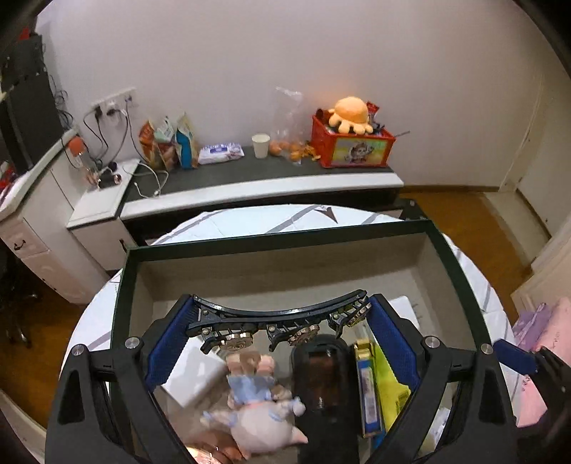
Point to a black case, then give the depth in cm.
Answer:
(325, 393), 12.4 cm

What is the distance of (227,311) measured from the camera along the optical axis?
0.100 m

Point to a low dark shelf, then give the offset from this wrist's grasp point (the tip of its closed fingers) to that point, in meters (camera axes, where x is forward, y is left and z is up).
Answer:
[271, 168], offset (0.719, 0.035, 0.302)

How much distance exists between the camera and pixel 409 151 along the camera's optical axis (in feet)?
3.790

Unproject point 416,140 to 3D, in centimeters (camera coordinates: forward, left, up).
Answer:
(108.4, -84.3, 59.1)

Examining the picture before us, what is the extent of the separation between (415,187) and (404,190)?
0.383 ft

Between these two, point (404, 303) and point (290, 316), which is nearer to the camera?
point (290, 316)

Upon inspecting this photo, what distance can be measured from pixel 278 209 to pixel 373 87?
0.979 meters

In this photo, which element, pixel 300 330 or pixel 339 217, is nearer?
pixel 300 330

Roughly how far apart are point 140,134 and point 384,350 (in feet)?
3.233

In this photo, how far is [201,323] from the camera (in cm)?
9.5

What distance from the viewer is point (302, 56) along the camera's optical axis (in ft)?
2.221

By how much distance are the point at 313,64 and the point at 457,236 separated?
4.691ft

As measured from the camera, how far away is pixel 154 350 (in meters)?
0.063

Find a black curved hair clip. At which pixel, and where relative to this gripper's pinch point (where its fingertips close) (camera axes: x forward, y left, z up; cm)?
(278, 316), offset (-2.9, 0.1, -0.4)

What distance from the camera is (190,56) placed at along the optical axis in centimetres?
59.0

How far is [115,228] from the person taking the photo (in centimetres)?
68.1

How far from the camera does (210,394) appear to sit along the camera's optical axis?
12.8 cm

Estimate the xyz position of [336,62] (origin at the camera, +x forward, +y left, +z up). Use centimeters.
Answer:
(70.8, -24.0, 73.9)

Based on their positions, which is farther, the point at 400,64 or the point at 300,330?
the point at 400,64

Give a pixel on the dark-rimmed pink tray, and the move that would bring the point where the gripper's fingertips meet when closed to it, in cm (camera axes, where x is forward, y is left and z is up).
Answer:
(278, 242), offset (3.8, 0.1, 2.9)

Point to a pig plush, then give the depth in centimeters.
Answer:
(257, 421), 9.4 centimeters

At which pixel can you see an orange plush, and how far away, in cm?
(349, 112), 74.1 cm
